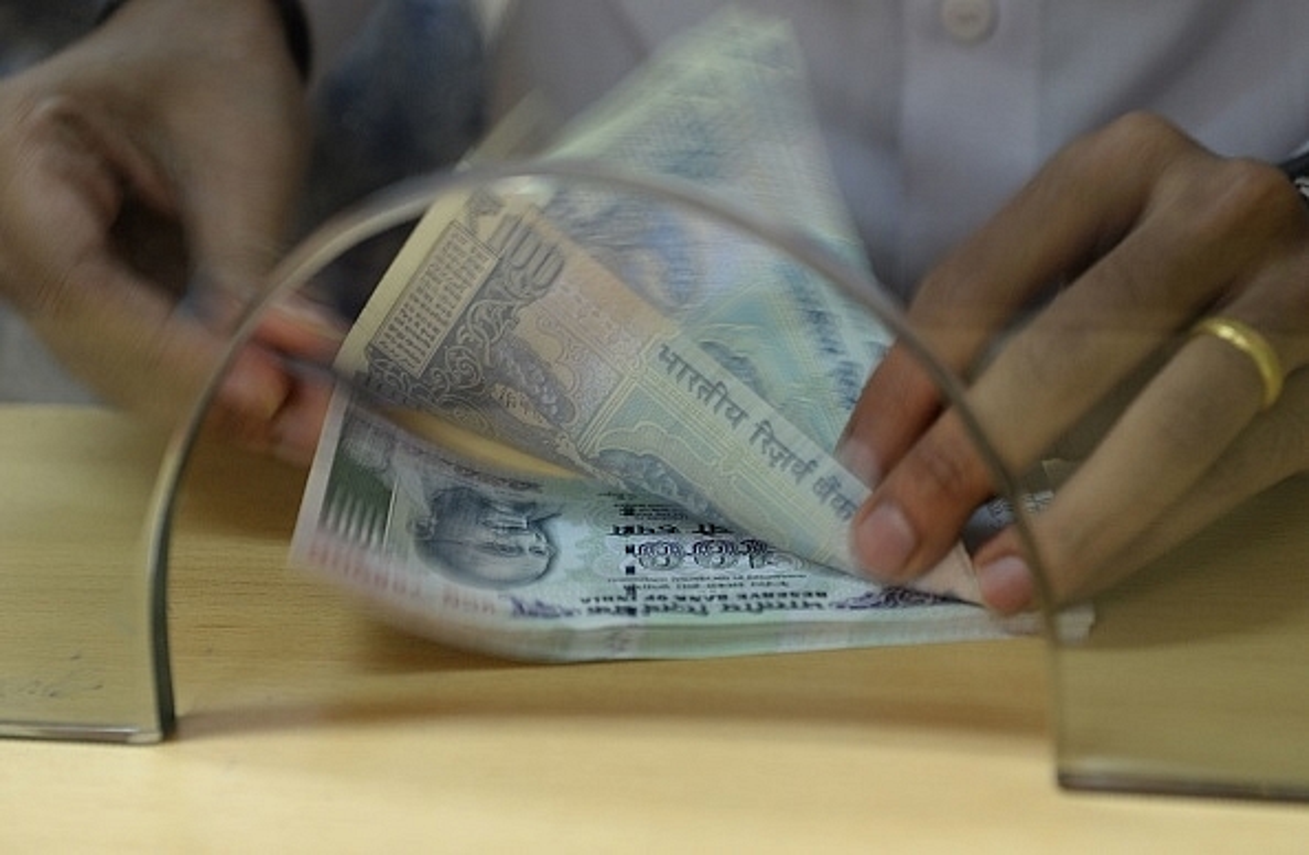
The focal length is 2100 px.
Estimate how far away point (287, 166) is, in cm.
36.9
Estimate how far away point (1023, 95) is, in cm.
40.5
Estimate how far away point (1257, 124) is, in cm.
38.8
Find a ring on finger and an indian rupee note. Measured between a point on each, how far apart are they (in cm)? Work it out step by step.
Ring on finger: pixel (1248, 349), depth ≈ 37.9 cm
Indian rupee note: pixel (576, 560), depth ≈ 41.0 cm
Gap in the image plane ≈ 12.9 cm
Depth gap = 41.0 − 37.9 = 3.1 cm
Straight-line distance = √(gap in the image plane² + depth gap²) = √(12.9² + 3.1²) = 13.3 cm
